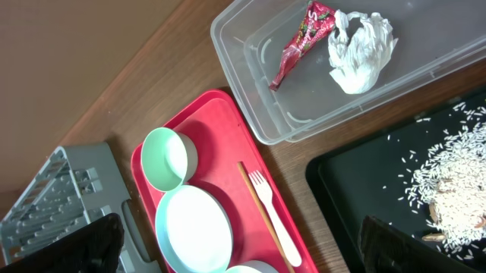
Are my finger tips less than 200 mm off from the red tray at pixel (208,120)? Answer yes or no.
no
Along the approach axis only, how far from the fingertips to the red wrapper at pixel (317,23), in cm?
30.4 cm in the pointing direction.
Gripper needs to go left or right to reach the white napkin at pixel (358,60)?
Should be right.
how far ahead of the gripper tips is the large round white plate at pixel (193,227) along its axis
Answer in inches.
11.4 in more.
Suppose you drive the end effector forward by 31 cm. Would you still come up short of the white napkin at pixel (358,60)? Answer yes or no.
no
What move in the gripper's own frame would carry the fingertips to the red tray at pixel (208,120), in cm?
Measured from the fingertips in the tool frame, the red tray at pixel (208,120) lies 6.2 cm to the left, 9.4 cm down and 35.5 cm forward.
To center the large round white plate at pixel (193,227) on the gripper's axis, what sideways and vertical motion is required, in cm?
You'd move 9.4 cm to the left and 28.9 cm down.
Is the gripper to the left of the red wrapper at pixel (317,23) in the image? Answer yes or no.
yes
